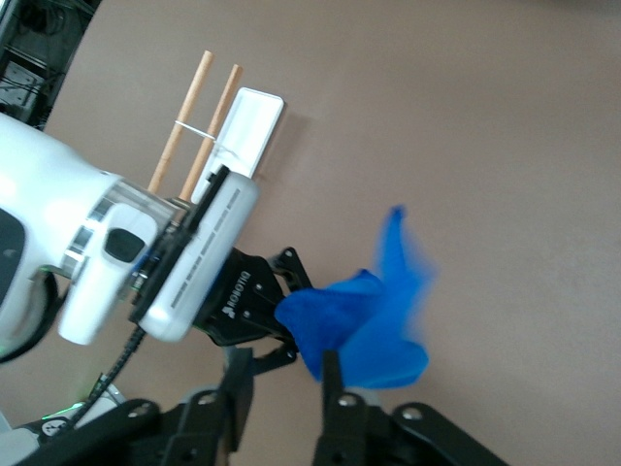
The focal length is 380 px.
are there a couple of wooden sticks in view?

yes, two of them

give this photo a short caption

robot arm gripping a blue cloth

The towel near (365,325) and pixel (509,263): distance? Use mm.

361 millimetres

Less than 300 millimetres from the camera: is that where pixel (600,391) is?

No

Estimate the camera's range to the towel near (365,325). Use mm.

202 millimetres

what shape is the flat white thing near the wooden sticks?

it's a rectangle with rounded corners.

